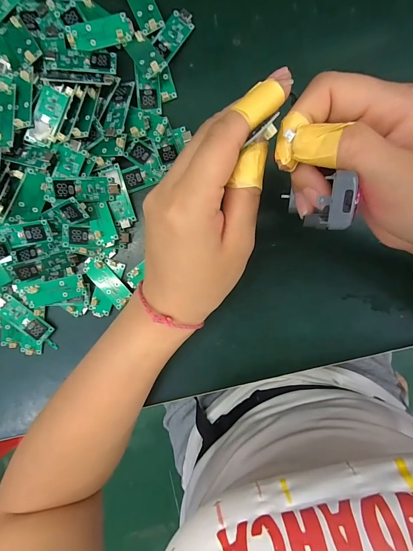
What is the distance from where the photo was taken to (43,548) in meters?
0.190

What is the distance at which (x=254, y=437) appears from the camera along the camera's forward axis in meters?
0.289

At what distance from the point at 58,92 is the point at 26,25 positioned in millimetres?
66

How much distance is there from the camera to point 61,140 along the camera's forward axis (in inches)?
8.94

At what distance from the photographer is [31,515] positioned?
0.206m

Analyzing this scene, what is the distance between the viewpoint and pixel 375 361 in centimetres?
40.2

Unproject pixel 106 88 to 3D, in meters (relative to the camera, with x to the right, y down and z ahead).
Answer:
(-0.080, -0.150, 0.239)

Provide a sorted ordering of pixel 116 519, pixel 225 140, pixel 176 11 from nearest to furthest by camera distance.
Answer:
pixel 225 140 → pixel 176 11 → pixel 116 519

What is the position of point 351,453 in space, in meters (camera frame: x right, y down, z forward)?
(0.110, 0.135, 0.227)

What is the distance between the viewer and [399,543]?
134 mm

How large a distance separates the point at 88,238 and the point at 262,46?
209mm

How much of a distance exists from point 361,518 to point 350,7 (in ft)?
1.107

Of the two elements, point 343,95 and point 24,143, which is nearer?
point 343,95

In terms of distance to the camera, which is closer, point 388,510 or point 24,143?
point 388,510

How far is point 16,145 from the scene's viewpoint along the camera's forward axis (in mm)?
232

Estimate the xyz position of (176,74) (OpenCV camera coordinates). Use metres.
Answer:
(-0.024, -0.163, 0.242)

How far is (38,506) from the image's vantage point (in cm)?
20.9

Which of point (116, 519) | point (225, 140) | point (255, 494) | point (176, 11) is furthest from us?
point (116, 519)

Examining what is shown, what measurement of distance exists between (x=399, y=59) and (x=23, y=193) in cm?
31.1

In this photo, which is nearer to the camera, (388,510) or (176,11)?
(388,510)

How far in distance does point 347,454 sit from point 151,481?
0.352 metres

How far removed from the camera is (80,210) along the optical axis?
23.0 centimetres

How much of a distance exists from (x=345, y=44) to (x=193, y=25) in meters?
0.120
